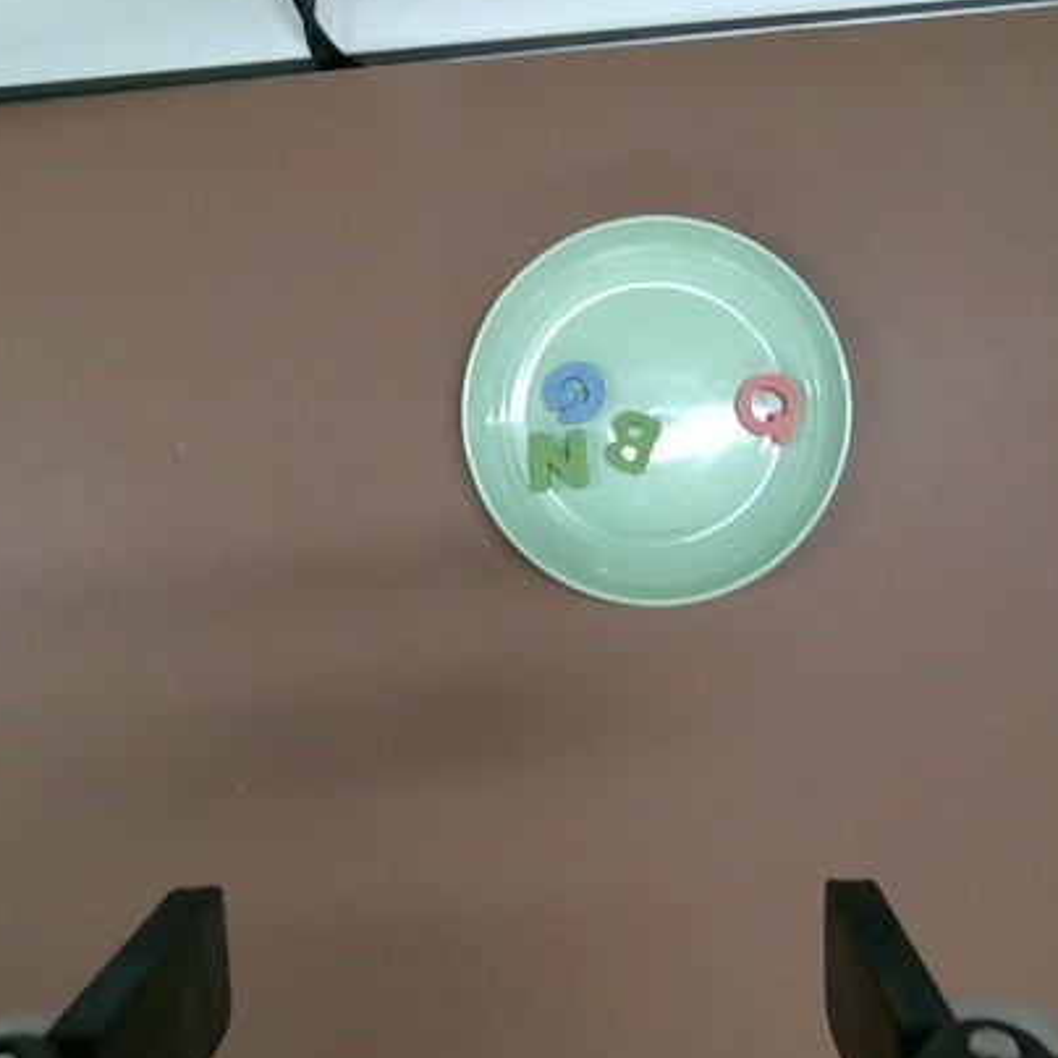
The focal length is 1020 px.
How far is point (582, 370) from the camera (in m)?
0.527
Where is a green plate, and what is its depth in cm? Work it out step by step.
Position in the image: (648, 467)
Edges: (462, 409), (849, 409)
Apparent span = 849 - 462 = 387 px
Real span ≈ 19.6 cm
Distance = focal length * real span / apparent span = 1020 * 19.6 / 387 = 51.7 cm
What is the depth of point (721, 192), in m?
0.531
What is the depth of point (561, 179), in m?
0.534
